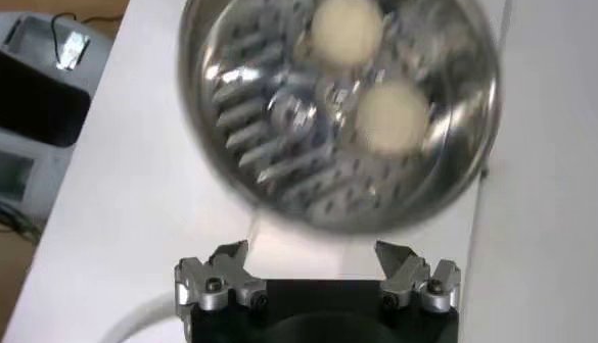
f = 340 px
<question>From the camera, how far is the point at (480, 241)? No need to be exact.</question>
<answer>0.53 m.</answer>
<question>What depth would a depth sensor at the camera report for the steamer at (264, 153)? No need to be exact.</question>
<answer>0.34 m.</answer>
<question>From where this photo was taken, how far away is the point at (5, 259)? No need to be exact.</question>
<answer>1.02 m.</answer>
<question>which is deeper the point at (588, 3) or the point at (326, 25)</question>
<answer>The point at (588, 3).</answer>
